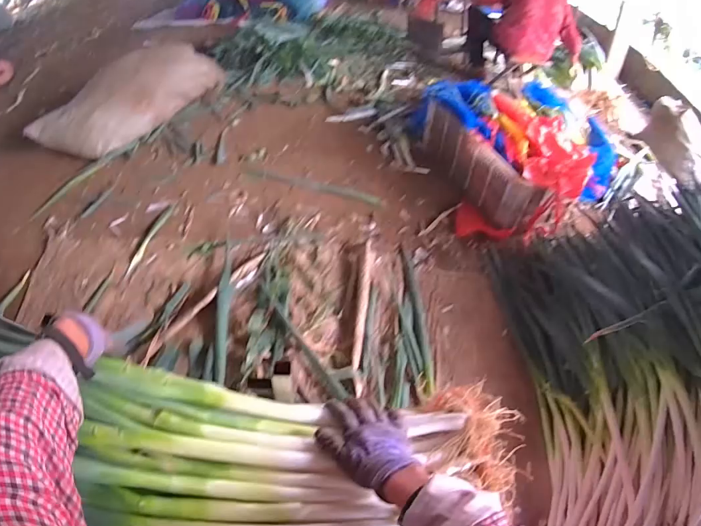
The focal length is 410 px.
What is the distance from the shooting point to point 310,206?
4.495 ft

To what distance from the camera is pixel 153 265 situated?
1138mm

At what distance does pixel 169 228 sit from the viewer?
4.125 feet

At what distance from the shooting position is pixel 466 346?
1.060 meters

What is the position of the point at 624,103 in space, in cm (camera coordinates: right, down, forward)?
(193.6, -105.4, 218.3)

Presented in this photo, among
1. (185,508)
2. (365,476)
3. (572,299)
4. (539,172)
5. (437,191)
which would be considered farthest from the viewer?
(437,191)

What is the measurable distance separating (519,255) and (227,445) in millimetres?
1112

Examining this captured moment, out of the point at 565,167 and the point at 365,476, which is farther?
the point at 565,167

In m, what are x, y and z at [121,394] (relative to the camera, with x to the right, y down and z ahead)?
(-0.278, 0.166, 0.429)

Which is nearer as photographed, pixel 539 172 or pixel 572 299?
pixel 572 299

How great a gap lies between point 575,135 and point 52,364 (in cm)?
199.4

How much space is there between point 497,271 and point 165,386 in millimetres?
1047

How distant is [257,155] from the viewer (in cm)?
155.0

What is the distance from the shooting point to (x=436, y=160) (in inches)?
62.24

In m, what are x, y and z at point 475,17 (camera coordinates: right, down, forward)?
(0.881, -1.557, 2.214)

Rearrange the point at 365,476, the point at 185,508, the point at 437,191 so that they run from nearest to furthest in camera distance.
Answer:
the point at 185,508 < the point at 365,476 < the point at 437,191

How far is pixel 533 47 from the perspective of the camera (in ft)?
5.931

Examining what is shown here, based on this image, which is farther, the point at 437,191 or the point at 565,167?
the point at 437,191

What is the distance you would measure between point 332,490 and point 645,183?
1.918m

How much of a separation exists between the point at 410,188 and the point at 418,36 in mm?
1417

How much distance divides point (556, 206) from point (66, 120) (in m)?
2.435

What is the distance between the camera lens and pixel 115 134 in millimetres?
1644

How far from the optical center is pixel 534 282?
45.67 inches
